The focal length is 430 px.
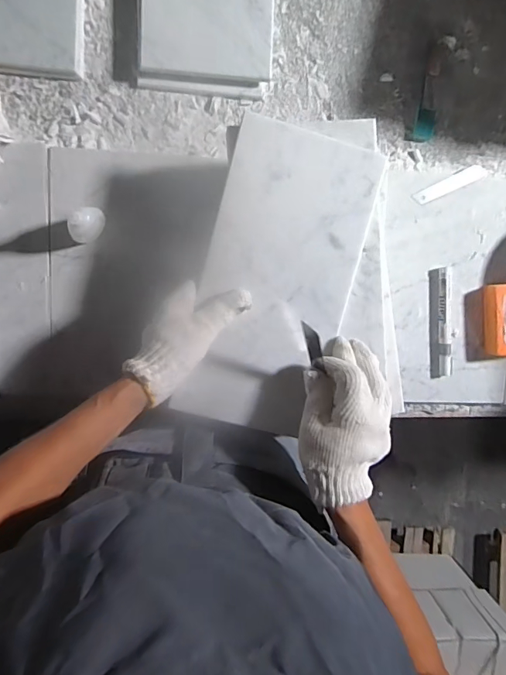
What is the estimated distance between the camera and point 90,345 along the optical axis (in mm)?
551

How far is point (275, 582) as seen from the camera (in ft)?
0.837

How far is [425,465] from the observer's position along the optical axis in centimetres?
146.5

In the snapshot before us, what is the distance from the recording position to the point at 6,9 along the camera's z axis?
0.489 metres

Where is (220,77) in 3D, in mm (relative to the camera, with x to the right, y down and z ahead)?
(-39, -313, 520)

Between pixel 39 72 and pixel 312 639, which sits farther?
pixel 39 72

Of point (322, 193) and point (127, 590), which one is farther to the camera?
point (322, 193)

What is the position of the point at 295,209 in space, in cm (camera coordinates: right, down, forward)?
(4.3, -12.7, 42.8)

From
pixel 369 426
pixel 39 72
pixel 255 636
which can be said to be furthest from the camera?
pixel 39 72

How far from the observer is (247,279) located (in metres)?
0.435

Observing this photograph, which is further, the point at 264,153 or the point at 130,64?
the point at 130,64

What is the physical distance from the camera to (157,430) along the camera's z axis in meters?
0.486

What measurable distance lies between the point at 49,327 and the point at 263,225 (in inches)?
12.02

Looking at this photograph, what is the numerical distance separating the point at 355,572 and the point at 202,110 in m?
0.515

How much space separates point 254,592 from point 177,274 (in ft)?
1.350

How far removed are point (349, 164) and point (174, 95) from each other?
0.248 meters

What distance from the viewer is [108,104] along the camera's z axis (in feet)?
1.724

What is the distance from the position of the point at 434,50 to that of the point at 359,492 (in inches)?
21.59

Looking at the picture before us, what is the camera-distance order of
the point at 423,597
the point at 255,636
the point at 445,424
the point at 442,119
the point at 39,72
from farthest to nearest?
1. the point at 445,424
2. the point at 423,597
3. the point at 442,119
4. the point at 39,72
5. the point at 255,636

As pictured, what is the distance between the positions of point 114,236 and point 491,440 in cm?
144.4

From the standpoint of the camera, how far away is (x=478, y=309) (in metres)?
0.580

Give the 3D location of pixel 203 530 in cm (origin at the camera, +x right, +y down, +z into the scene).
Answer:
(-3.2, 12.7, 28.4)

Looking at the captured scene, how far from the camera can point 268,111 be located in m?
0.540
